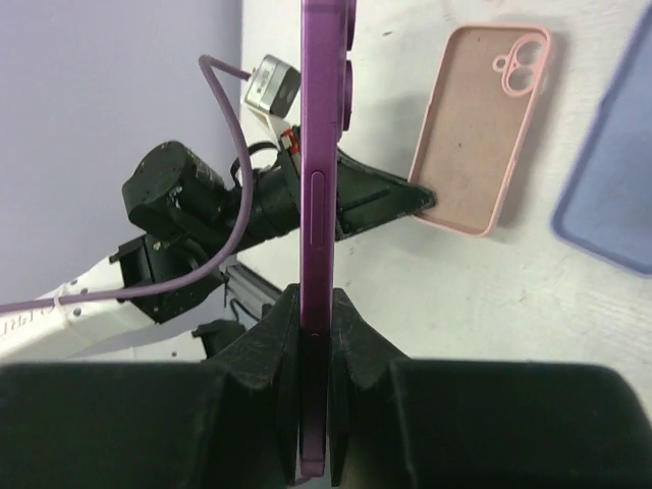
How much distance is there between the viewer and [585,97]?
0.259 metres

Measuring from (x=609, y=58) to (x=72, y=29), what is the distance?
705 mm

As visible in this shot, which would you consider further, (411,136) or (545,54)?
(411,136)

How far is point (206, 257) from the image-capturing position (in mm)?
359

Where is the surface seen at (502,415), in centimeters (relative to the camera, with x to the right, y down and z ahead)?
(1.4, 1.4, 3.1)

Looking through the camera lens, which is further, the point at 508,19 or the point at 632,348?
the point at 508,19

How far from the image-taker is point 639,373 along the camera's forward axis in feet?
0.801

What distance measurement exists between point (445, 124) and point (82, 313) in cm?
34.7

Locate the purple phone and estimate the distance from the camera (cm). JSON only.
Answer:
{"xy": [314, 204], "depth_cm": 9.5}

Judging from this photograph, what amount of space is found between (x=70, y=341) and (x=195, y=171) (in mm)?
203

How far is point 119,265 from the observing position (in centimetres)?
36.5

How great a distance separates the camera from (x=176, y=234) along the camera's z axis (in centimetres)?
32.8

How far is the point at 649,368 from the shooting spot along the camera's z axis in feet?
0.786

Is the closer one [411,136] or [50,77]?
[411,136]

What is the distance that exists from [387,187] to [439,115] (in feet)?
0.237

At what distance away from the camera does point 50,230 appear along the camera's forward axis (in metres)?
0.654

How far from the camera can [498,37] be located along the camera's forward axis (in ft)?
0.965

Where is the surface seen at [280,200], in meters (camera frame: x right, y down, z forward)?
(-0.036, -0.035, 0.332)
